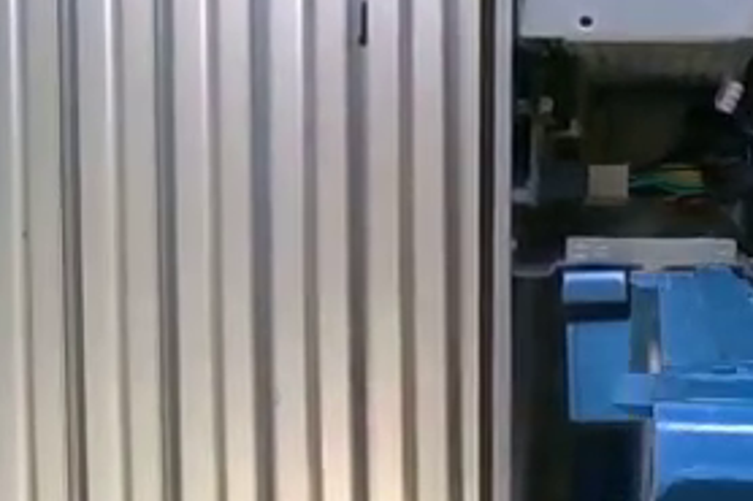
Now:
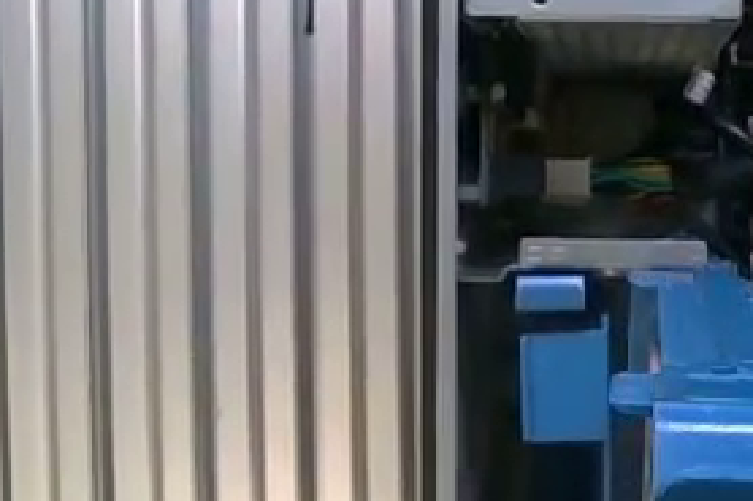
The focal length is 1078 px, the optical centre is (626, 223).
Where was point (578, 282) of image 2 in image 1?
[619, 277]
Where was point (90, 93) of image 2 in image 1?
[161, 102]
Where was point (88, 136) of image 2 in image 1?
[158, 142]
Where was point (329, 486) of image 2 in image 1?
[381, 468]
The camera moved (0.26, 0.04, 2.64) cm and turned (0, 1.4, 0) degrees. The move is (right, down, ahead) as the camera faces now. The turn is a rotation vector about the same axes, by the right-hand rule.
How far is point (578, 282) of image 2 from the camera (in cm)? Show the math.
In image 1: (619, 277)
Lens distortion: small
Corrected for the turn = (619, 277) rotated by (0, -1.4, 0) degrees = (593, 277)
Parallax in x = 593 - 578 = 15 px
Pixels from centre = 593 - 626 = -33 px
Depth = (focal length * move right - pixels from centre * move ahead) / parallax = (1078 * 0.26 - (-33) * 2.64) / 15 = (280.28 - (-87.12)) / 15 = 367.4 / 15 = 24.5 cm
